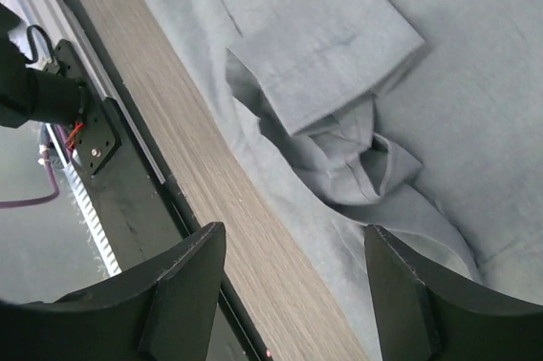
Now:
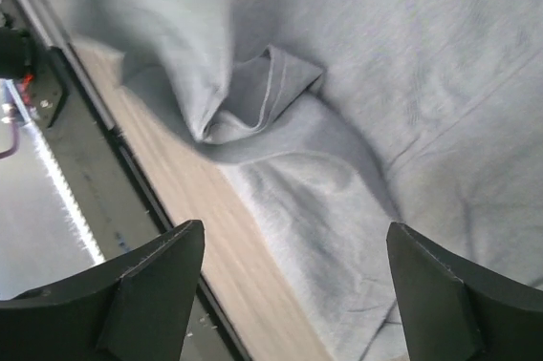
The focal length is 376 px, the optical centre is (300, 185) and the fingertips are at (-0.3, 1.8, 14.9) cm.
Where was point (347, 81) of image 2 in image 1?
[444, 178]
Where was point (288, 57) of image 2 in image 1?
[399, 147]
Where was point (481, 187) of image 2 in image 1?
out of view
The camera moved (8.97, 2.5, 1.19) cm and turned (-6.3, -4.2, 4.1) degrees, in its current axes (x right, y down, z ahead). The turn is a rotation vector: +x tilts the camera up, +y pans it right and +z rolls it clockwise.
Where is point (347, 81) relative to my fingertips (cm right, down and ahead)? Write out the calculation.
In image 1: (444, 178)
Lens distortion: small
With the camera's turn undone = (444, 178) rotated by (6.3, 4.2, -4.1) degrees = (476, 124)
Parallax in x = 476 - 347 = 129 px
Pixels from centre = 476 - 300 = 176 px
Depth = (focal length · move right - pixels from centre · move ahead) / parallax = (376 · 8.97 - 176 · 1.19) / 129 = (3372.72 - 209.44) / 129 = 3163.28 / 129 = 24.5 cm
Right of the camera = (x - centre x) · depth / focal length = (347 - 300) · 24.5 / 376 = 3.1 cm
Down from the camera = (y - centre y) · depth / focal length = (81 - 185) · 24.5 / 376 = -6.8 cm
Offset = (right, down, depth) - fingertips = (3.1, -6.8, 24.5) - (-0.3, 1.8, 14.9) = (3.4, -8.6, 9.6) cm
Between the fingers? no
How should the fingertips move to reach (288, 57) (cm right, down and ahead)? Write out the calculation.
In image 1: (399, 147)
Lens distortion: small
With the camera's turn undone = (399, 147) rotated by (6.3, 4.2, -4.1) degrees = (427, 95)
Parallax in x = 427 - 288 = 139 px
Pixels from centre = 427 - 300 = 127 px
Depth = (focal length · move right - pixels from centre · move ahead) / parallax = (376 · 8.97 - 127 · 1.19) / 139 = (3372.72 - 151.13) / 139 = 3221.59 / 139 = 23.2 cm
Right of the camera = (x - centre x) · depth / focal length = (288 - 300) · 23.2 / 376 = -0.7 cm
Down from the camera = (y - centre y) · depth / focal length = (57 - 185) · 23.2 / 376 = -7.9 cm
Offset = (right, down, depth) - fingertips = (-0.7, -7.9, 23.2) - (-0.3, 1.8, 14.9) = (-0.4, -9.7, 8.3) cm
Between the fingers? no
